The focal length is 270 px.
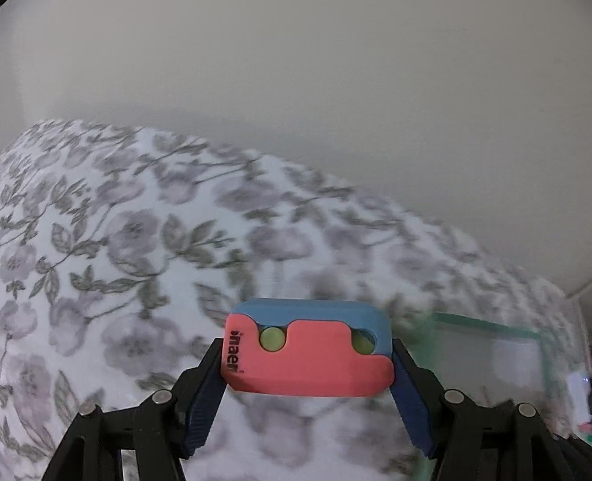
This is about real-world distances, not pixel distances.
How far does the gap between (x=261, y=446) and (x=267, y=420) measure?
0.022 metres

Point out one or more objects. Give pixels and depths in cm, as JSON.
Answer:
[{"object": "bin", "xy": [483, 327], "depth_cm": 24.7}, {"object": "floral bedspread", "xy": [84, 243], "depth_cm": 23.0}]

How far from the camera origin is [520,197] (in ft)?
1.053

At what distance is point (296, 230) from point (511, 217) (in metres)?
0.359

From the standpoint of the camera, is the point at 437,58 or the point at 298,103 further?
the point at 298,103

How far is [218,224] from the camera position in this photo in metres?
0.281

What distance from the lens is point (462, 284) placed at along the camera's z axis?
0.307 meters

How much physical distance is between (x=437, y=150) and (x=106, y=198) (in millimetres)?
432

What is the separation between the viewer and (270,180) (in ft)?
1.114

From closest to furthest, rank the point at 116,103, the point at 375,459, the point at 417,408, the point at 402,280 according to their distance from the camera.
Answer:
the point at 417,408 → the point at 375,459 → the point at 402,280 → the point at 116,103

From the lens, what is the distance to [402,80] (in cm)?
28.1

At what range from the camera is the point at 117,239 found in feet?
0.797

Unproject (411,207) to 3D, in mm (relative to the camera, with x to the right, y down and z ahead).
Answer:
(174, -53, 385)

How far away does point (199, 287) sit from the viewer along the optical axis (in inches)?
9.12

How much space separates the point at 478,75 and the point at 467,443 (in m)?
0.379

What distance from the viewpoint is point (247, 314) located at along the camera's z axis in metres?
0.109

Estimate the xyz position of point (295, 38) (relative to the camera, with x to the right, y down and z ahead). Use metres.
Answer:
(-0.003, -0.257, 0.275)

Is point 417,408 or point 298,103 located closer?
point 417,408
